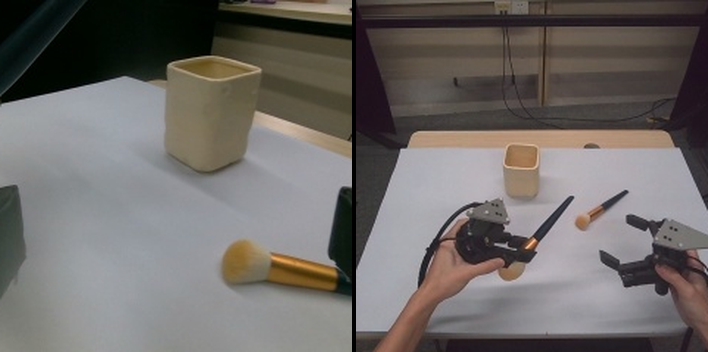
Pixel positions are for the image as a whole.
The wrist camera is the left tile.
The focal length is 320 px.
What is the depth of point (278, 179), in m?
0.355
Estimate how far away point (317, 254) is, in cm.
26.1
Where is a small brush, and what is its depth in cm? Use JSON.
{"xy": [278, 267], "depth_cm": 22.8}
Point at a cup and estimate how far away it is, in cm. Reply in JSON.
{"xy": [213, 110], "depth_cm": 31.5}
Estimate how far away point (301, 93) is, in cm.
143.2
